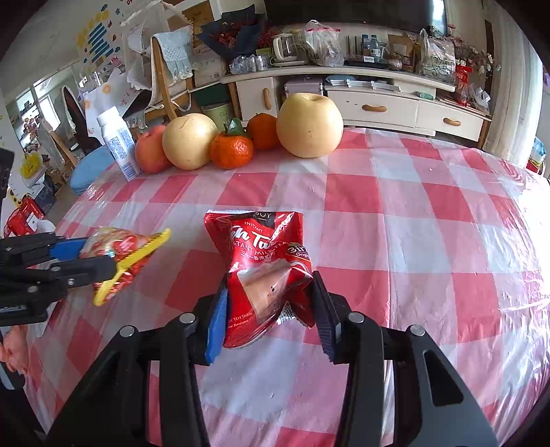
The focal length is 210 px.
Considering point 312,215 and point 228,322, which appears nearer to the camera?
point 228,322

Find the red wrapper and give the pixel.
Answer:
(265, 261)

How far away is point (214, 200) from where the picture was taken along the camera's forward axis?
221 millimetres

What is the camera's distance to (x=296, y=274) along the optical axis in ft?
0.360

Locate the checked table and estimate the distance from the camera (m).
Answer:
(395, 220), 0.162 m

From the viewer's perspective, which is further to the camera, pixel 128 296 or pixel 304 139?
pixel 304 139

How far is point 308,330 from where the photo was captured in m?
0.119

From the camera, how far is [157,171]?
291mm

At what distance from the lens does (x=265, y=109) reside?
3.866 ft

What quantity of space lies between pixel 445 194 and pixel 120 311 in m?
0.346

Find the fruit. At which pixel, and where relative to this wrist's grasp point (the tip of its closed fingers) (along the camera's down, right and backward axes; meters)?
[309, 126], offset (-0.140, 0.039, -0.074)

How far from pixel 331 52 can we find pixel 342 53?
11.3cm

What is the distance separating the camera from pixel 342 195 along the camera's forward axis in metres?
0.194

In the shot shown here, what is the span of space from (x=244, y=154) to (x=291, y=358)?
0.707ft

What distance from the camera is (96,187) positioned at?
13.47 inches

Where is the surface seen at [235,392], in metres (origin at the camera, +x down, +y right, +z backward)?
(0.102, -0.022, -0.097)

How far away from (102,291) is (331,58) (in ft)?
4.179

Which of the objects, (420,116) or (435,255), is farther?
(420,116)

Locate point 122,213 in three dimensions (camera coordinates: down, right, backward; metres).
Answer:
(-0.016, -0.213, -0.246)

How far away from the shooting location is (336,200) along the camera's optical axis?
0.624 ft
